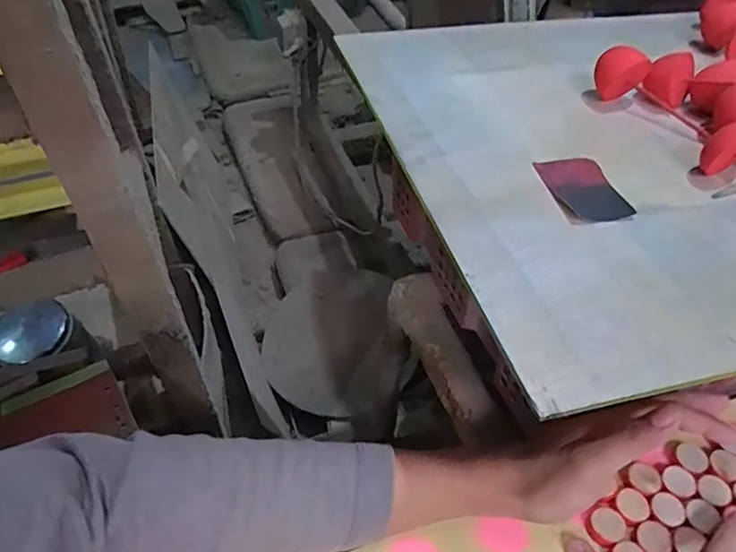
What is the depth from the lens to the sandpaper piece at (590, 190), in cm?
34.0
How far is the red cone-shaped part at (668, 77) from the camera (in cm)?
41.3
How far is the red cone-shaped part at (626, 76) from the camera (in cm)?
41.0
